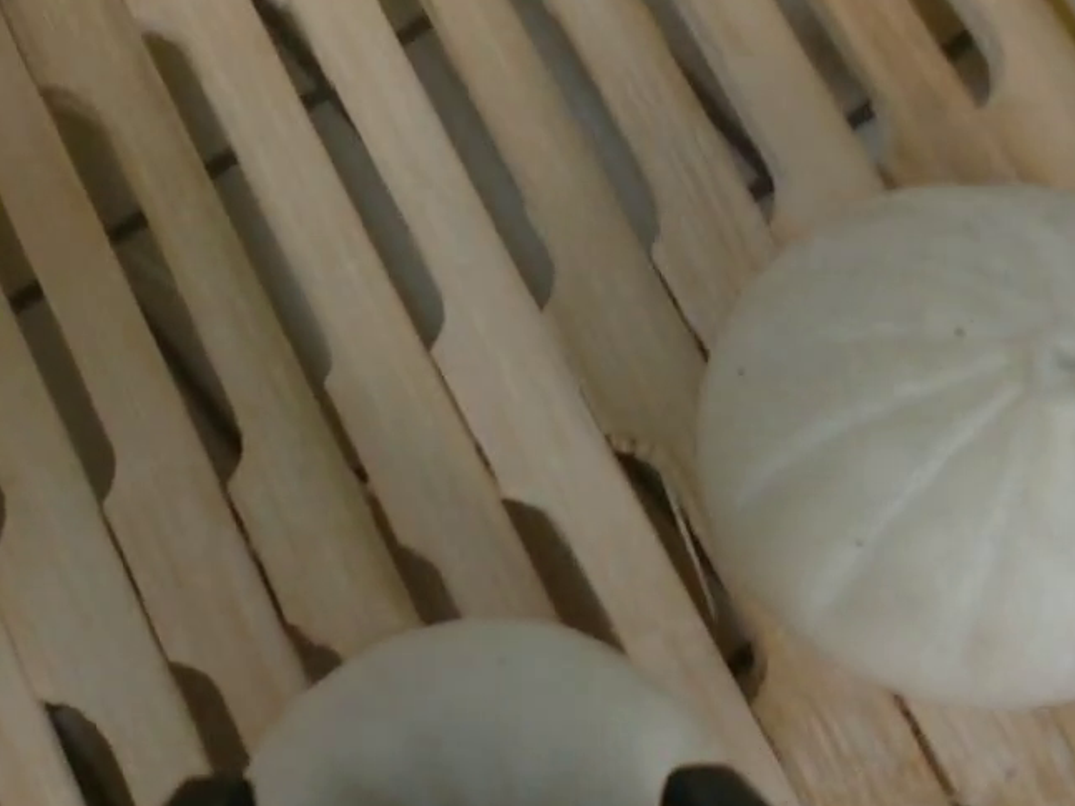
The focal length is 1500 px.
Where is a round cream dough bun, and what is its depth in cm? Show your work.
Pixel: (986, 416)
Edges: (986, 186), (986, 707)
Apparent size = 707 - 186 = 521 px
True size ≈ 5.0 cm
Distance from the camera = focal length · true size / apparent size = 1500 · 5.0 / 521 = 14.4 cm
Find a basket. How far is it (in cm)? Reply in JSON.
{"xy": [152, 233], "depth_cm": 18.7}
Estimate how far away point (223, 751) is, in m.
0.167
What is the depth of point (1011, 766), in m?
0.162
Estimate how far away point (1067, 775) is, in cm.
16.2
